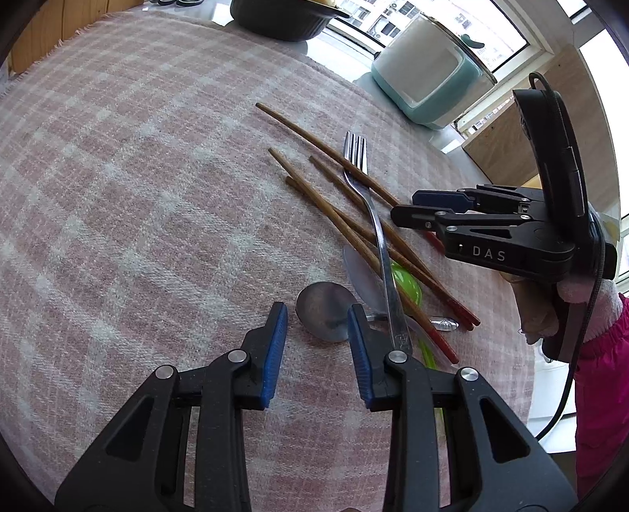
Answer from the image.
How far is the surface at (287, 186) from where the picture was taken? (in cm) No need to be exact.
16 cm.
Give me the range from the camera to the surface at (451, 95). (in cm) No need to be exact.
21 cm.
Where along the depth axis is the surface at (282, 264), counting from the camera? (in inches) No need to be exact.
5 in.
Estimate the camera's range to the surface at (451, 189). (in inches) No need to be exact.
11 in.
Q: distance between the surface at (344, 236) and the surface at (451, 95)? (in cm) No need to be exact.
24 cm.
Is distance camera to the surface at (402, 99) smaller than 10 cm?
No.
